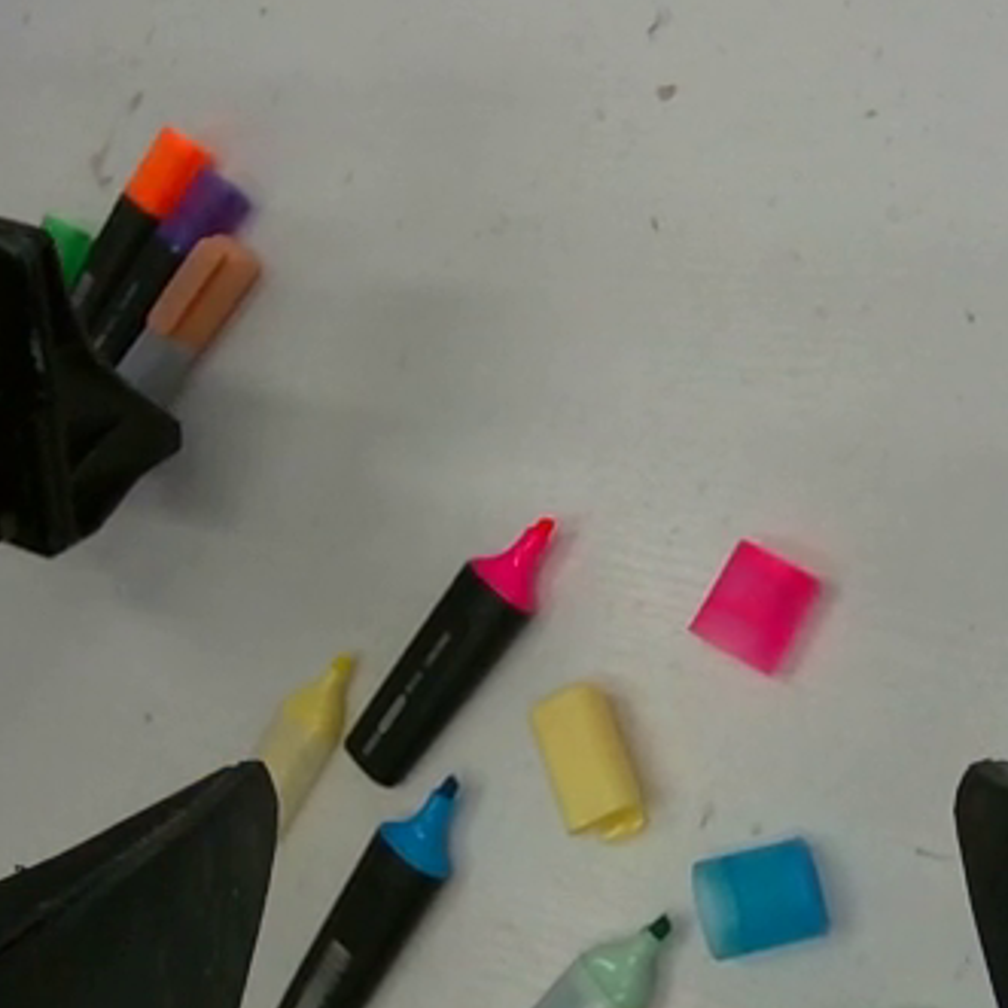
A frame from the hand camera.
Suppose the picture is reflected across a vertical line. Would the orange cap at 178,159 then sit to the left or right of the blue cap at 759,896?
right

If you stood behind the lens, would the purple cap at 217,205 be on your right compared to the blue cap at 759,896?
no

